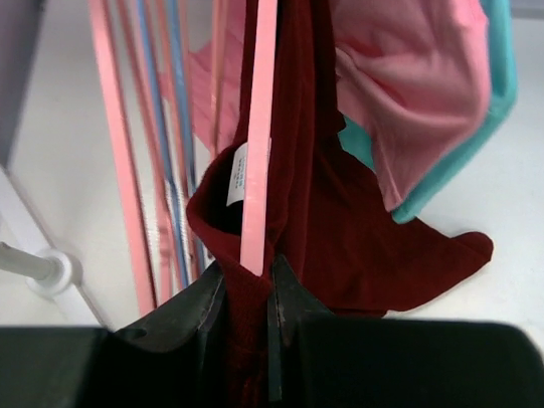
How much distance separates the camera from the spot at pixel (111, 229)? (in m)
0.510 metres from the camera.
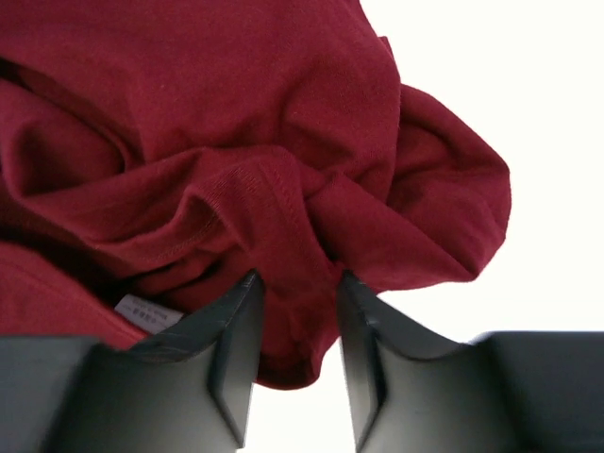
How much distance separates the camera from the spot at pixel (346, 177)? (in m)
0.148 metres from the camera.
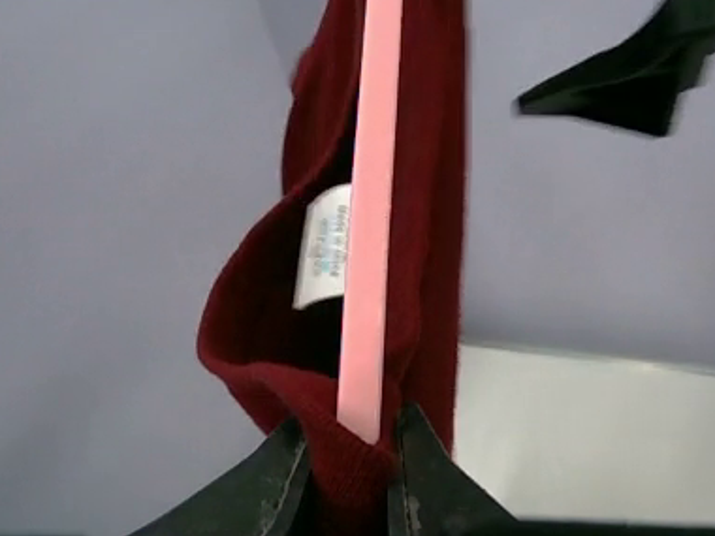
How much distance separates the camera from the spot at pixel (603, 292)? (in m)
0.954 metres from the camera.
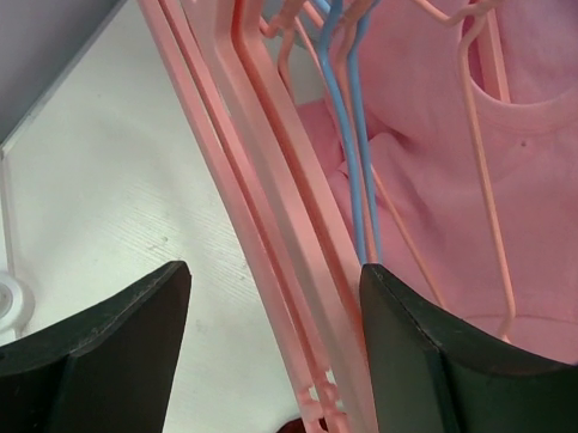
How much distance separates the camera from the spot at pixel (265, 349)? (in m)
0.486 metres from the camera.
